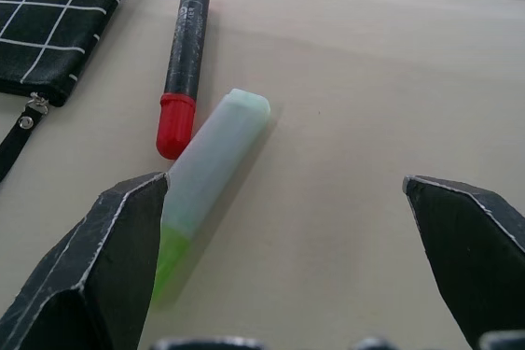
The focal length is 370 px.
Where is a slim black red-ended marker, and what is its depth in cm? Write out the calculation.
Pixel: (177, 102)
Edges: (168, 69), (198, 73)
Size in pixels = √((198 − 168)² + (73 − 69)²) = 30 px
Real size ≈ 1.7 cm
Distance = focal length × real size / size in pixels = 370 × 1.7 / 30 = 21.0 cm
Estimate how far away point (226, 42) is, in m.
0.233
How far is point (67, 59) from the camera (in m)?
0.238
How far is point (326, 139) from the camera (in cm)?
18.5
